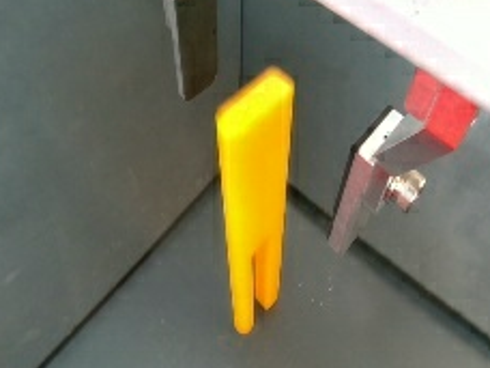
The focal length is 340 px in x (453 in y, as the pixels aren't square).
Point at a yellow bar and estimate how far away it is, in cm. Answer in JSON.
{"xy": [254, 128], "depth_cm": 14.5}
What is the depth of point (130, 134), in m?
0.278
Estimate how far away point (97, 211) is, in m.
0.264
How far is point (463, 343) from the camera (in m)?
0.248
